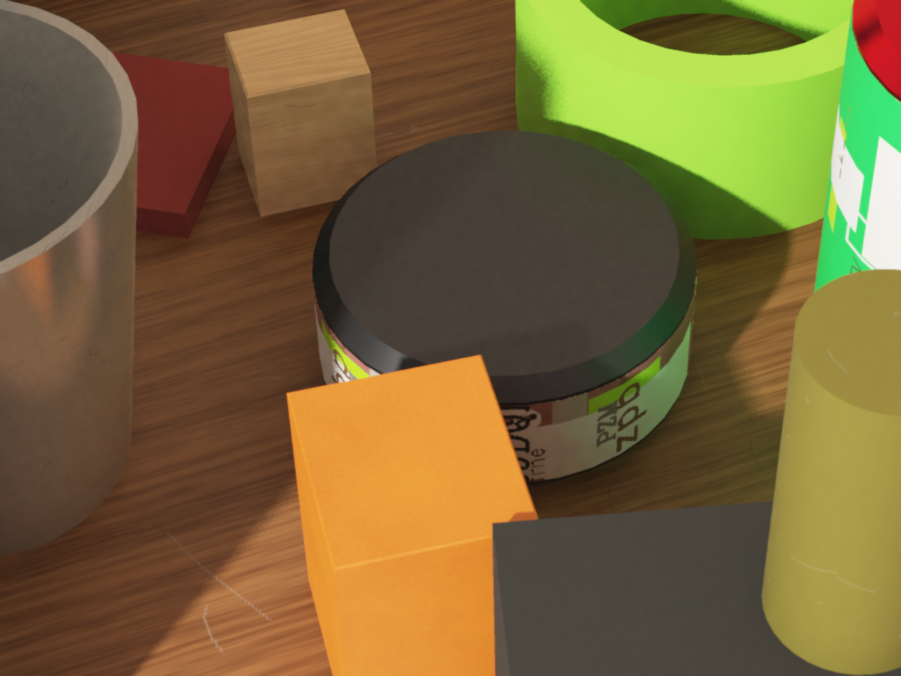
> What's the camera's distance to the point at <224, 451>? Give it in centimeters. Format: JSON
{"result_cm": 50.1}
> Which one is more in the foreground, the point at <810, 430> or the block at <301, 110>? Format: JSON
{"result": "point at <810, 430>"}
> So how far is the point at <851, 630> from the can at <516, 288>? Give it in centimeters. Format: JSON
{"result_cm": 13.9}
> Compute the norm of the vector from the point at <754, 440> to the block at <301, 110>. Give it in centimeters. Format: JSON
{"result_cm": 13.2}
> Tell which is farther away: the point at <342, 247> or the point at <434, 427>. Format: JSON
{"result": "point at <342, 247>"}
